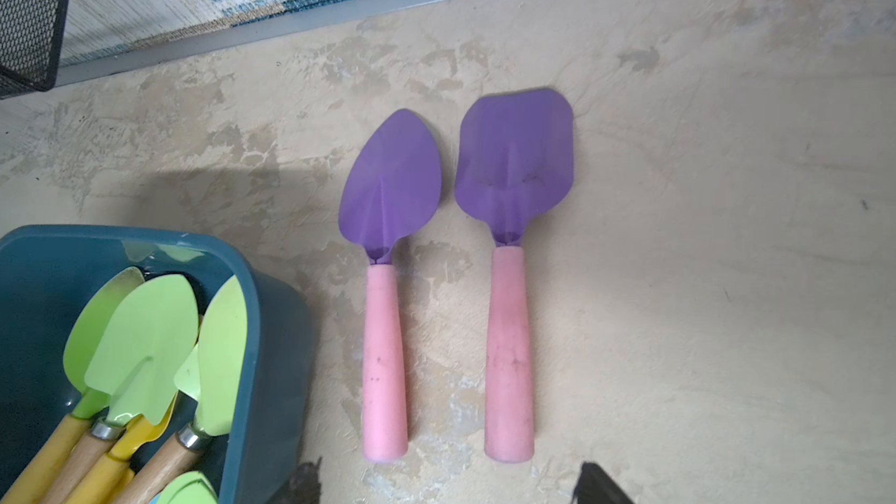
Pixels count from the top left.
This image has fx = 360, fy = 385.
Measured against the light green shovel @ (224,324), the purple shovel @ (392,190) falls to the right in the image.
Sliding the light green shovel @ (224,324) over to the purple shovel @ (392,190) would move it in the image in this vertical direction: up.
